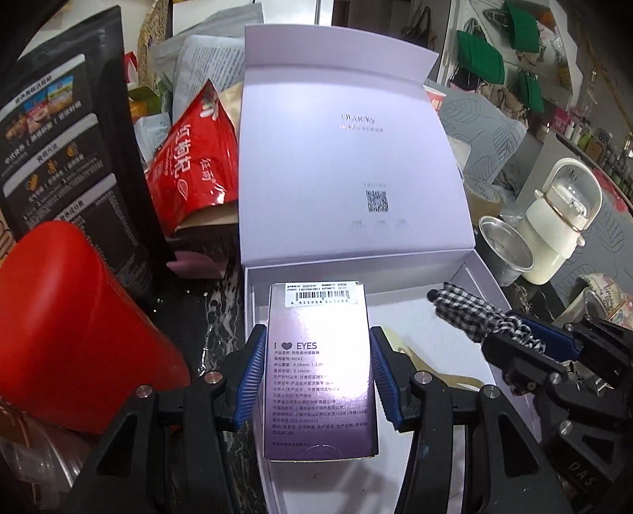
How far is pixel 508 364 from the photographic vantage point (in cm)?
8.9

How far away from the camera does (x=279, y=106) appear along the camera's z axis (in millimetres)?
186

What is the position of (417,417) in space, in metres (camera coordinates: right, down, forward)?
(0.031, 0.046, 0.059)

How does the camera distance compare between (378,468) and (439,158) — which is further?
(439,158)

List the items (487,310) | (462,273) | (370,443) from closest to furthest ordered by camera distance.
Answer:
(370,443) → (487,310) → (462,273)

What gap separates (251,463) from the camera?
0.426ft

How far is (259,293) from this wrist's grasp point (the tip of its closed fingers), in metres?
0.078

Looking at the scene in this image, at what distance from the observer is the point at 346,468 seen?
0.425 ft

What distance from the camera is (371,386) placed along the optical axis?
3.68 inches

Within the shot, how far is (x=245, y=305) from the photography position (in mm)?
152

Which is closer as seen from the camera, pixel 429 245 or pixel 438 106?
pixel 429 245

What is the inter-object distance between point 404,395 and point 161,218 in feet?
0.724

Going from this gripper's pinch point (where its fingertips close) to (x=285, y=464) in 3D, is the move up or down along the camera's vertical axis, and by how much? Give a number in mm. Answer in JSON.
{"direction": "down", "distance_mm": 104}

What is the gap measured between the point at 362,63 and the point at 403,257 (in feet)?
0.737

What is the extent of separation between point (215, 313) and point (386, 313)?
15.9 centimetres

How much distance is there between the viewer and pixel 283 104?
0.187 metres

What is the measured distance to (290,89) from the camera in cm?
19.0

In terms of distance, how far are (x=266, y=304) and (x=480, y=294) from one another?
20.7 centimetres

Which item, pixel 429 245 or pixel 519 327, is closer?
pixel 519 327

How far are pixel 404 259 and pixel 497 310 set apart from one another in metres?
0.096

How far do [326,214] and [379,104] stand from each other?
0.143 metres

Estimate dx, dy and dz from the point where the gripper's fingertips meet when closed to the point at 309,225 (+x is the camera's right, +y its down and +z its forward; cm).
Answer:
(-0.4, -6.6, 4.9)

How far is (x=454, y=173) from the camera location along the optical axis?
21.0cm

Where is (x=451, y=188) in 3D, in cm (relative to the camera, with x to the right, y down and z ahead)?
(13.7, -8.0, 20.7)

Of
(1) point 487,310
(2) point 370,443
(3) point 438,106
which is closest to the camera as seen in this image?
(2) point 370,443

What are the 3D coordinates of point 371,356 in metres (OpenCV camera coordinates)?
(0.025, 0.039, 0.100)

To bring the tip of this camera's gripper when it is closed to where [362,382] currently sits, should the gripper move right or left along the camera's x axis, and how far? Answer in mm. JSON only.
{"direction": "right", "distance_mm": 20}
